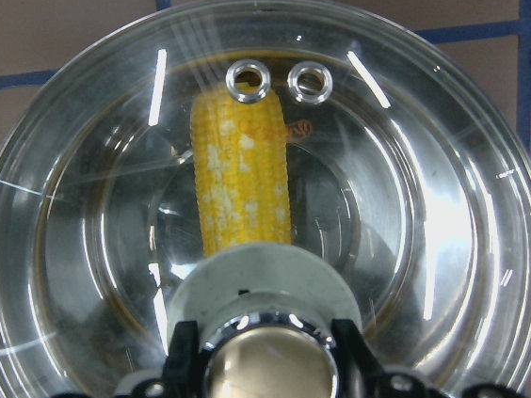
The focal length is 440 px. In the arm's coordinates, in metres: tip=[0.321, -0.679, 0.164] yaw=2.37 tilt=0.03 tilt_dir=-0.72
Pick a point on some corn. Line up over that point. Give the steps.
Corn: pixel (239, 138)
Where the gripper would land: (263, 343)
Gap right in the picture ~ -0.008 m
Gap up in the picture ~ 0.074 m
Picture right, in the arm's axes = (cos(yaw), sin(yaw)) = (cos(2.37), sin(2.37)) = (-0.717, 0.697)
Picture up, in the arm's axes = (-sin(yaw), cos(yaw)) = (-0.697, -0.717)
Move = gap right * picture right + gap up * picture up = -0.008 * (-0.717, 0.697) + 0.074 * (-0.697, -0.717) = (-0.046, -0.059) m
New position = tip + move = (0.321, -0.679) + (-0.046, -0.059) = (0.275, -0.738) m
Distance to move = sqrt((-0.046)**2 + (-0.059)**2) = 0.075 m
Lined up before the move (within 0.02 m)? 0.075 >= 0.02, so no
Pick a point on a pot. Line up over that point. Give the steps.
Pot: pixel (409, 167)
Where the gripper would land: (263, 343)
Gap right in the picture ~ 0.084 m
Gap up in the picture ~ 0.056 m
Picture right, in the arm's axes = (cos(yaw), sin(yaw)) = (cos(2.37), sin(2.37)) = (-0.717, 0.697)
Picture up, in the arm's axes = (-sin(yaw), cos(yaw)) = (-0.697, -0.717)
Move = gap right * picture right + gap up * picture up = 0.084 * (-0.717, 0.697) + 0.056 * (-0.697, -0.717) = (-0.099, 0.018) m
New position = tip + move = (0.321, -0.679) + (-0.099, 0.018) = (0.222, -0.661) m
Distance to move = sqrt((-0.099)**2 + 0.018**2) = 0.101 m
Lined up before the move (within 0.02 m)? 0.101 >= 0.02, so no
